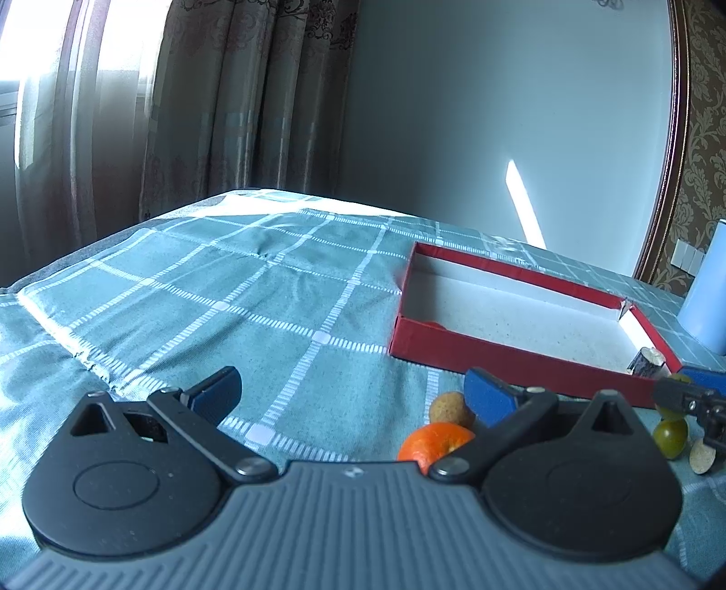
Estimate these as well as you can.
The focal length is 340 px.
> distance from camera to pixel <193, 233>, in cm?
40.0 cm or so.
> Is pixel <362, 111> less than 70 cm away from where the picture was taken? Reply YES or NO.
NO.
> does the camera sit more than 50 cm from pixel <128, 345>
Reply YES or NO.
NO.
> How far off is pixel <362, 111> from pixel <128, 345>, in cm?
Straight line: 126.6 cm.
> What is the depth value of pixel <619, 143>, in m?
Somewhere near 0.797 m.
